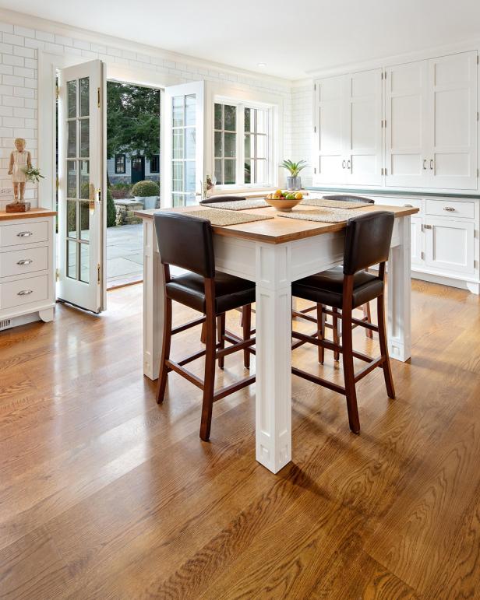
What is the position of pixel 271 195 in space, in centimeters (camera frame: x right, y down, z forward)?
(18, -61, 273)

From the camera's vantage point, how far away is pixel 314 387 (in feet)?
8.79

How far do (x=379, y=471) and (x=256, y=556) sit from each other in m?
0.69

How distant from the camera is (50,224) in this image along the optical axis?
382 cm

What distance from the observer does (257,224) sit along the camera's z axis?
83.7 inches

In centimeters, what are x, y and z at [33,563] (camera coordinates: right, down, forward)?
(-65, 82, 146)

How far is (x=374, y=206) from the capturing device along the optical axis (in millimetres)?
2904

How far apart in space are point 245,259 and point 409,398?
1279mm

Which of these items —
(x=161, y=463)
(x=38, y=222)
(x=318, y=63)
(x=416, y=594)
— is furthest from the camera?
(x=318, y=63)

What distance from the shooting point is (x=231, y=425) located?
7.52 feet

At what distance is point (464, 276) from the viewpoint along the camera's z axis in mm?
4844

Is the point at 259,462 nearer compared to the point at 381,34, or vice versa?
the point at 259,462

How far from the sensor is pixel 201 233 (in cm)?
201

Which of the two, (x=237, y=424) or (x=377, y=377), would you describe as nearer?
(x=237, y=424)

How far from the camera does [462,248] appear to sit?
4.82 m

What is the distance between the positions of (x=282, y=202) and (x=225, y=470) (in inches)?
56.6

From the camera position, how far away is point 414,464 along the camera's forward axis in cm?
196

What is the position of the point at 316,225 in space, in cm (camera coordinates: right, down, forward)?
(34, -33, 207)

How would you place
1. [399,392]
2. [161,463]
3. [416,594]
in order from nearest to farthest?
[416,594] < [161,463] < [399,392]

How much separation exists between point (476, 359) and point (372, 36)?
3184mm

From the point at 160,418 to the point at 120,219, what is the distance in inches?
325

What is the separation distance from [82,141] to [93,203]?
0.55 meters

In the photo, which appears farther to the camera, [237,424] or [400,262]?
[400,262]
